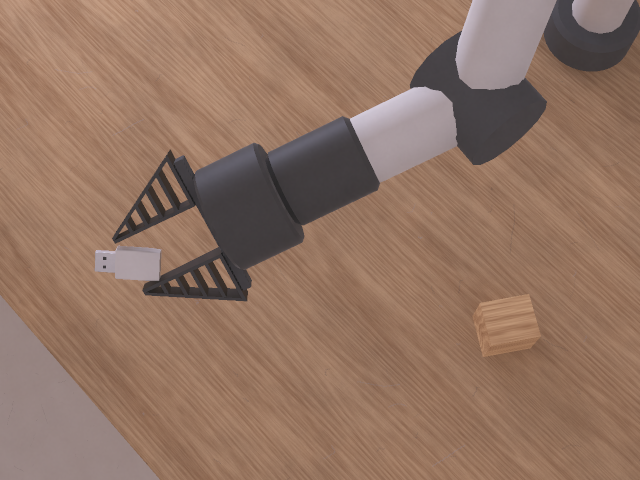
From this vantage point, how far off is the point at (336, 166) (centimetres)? 51.6
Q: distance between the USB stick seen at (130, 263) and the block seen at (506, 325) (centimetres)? 25.3
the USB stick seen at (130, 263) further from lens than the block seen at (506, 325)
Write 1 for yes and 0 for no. 0
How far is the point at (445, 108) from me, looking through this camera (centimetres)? 51.3
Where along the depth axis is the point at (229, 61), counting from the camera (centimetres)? 73.7
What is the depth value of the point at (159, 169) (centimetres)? 52.7
